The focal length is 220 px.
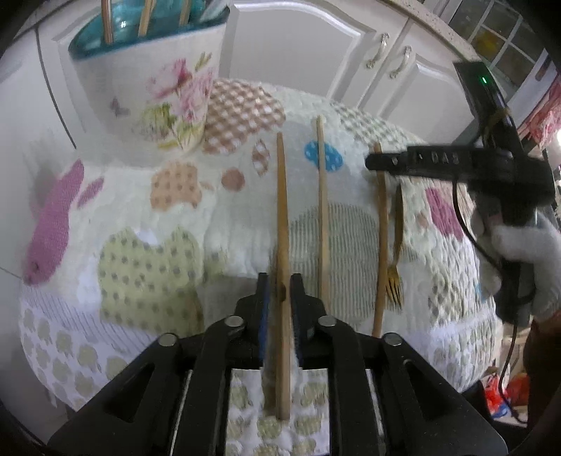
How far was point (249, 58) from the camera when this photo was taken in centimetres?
35.7

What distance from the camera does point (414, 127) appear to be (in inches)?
21.09

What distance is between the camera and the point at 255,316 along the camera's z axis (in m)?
0.083

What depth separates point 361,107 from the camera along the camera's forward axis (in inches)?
19.17

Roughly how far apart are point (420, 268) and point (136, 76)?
0.266 meters

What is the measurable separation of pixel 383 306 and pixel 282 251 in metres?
0.092

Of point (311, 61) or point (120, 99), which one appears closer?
point (120, 99)

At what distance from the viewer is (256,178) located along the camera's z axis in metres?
0.174

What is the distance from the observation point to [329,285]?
14.8cm

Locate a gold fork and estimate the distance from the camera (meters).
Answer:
(395, 266), 0.168 meters

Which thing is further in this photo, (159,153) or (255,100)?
(255,100)

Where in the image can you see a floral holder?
(151, 91)

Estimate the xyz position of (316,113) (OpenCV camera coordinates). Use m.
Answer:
(0.049, -0.144, 0.239)

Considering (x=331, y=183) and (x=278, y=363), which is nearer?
(x=278, y=363)

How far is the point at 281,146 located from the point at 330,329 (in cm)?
17.2

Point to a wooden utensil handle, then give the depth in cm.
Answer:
[282, 218], 16.0 cm

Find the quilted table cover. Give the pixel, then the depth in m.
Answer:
(140, 218), 0.137 m

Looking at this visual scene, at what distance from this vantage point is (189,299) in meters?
0.123

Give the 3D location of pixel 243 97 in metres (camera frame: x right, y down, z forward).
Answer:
(-0.041, -0.158, 0.223)

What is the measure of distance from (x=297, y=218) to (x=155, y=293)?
0.116 metres

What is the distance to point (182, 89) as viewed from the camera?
0.107 metres
